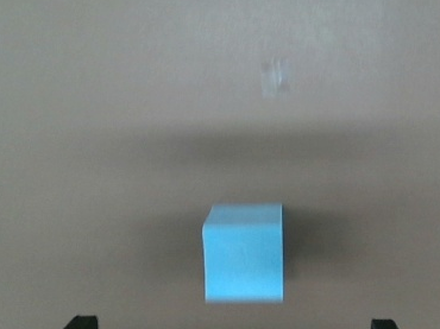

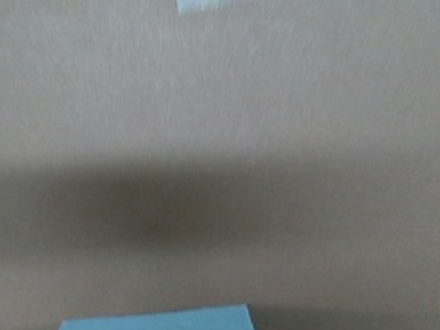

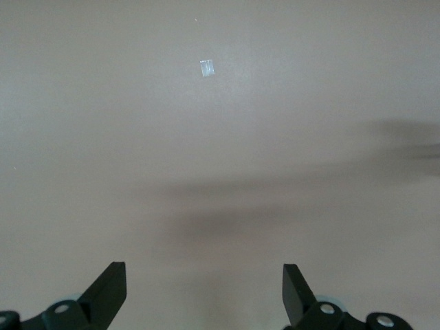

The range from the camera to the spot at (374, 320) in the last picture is 9.7 centimetres.
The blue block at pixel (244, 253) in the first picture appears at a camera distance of 35.3 centimetres.
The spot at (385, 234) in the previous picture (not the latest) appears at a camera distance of 18.9 centimetres.
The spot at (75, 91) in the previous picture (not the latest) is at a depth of 17.7 centimetres.
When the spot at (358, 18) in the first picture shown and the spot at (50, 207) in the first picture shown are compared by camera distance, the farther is the spot at (50, 207) in the first picture shown.
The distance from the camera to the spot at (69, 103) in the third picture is 55.8 centimetres.
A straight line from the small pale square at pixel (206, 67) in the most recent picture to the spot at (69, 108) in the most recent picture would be 30.2 centimetres long.
